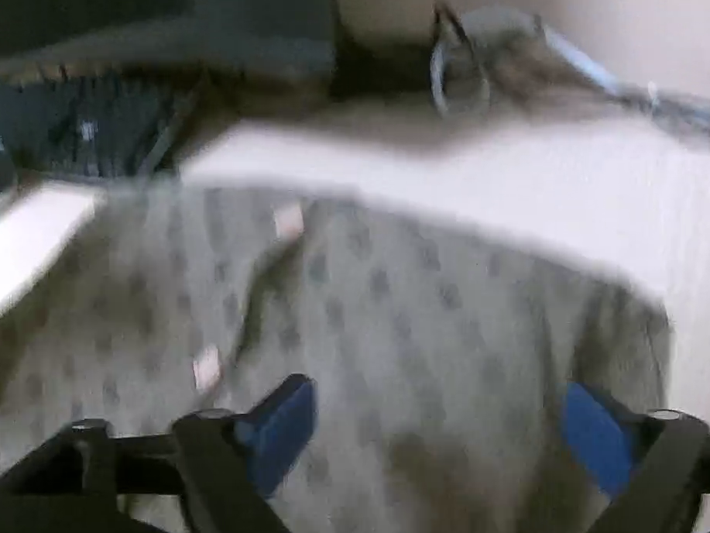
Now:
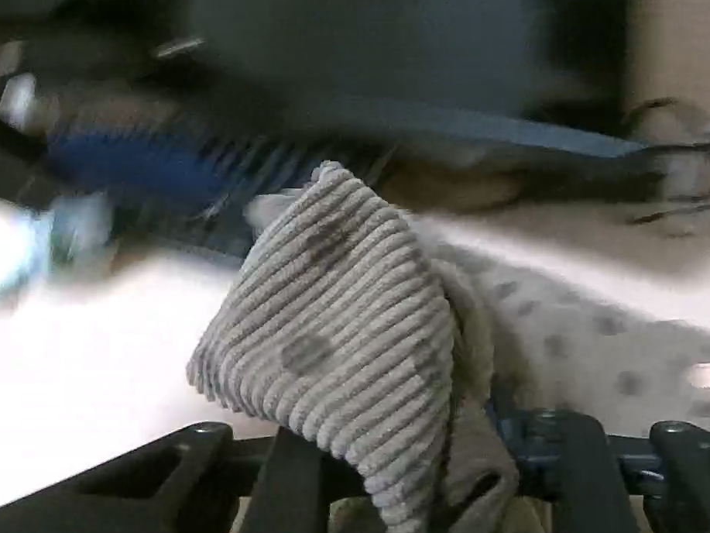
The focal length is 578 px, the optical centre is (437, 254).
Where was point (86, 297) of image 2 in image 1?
[0, 218]
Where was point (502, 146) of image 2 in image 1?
[258, 63]
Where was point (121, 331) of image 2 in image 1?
[15, 240]
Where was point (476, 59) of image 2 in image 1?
[232, 0]
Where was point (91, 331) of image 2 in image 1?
out of view
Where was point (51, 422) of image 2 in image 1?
out of view
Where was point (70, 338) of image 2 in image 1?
out of view
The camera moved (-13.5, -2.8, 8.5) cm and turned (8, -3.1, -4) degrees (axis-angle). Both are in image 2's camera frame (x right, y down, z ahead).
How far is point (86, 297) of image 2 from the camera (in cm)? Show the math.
Same point in image 1: (0, 218)
Lens distortion: too large to triangulate
Depth by eye ≈ 35.7 cm
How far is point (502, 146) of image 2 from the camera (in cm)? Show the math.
Same point in image 1: (258, 63)
Lens distortion: too large to triangulate
Depth by eye ≈ 31.8 cm
